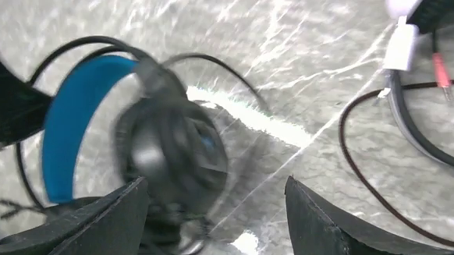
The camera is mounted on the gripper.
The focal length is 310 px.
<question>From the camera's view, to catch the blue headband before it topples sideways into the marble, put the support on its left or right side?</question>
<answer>Right</answer>
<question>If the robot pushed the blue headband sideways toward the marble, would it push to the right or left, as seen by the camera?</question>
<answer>Right</answer>
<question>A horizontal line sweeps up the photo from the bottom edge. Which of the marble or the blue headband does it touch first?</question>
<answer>The blue headband</answer>
